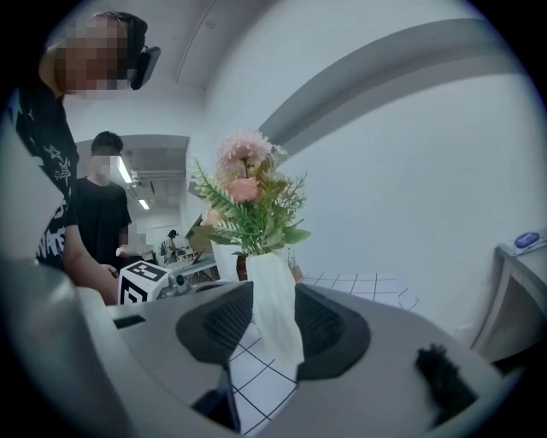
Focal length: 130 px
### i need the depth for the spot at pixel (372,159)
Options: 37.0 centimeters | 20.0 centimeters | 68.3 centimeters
37.0 centimeters

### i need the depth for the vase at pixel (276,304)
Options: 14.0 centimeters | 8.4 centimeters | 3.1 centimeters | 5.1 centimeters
14.0 centimeters

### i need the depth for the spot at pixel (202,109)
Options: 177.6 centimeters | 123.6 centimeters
123.6 centimeters

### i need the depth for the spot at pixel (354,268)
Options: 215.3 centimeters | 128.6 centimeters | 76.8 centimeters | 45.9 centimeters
45.9 centimeters

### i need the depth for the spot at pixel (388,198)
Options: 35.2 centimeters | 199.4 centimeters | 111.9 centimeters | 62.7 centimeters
35.2 centimeters

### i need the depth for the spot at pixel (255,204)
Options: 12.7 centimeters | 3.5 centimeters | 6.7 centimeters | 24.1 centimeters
12.7 centimeters

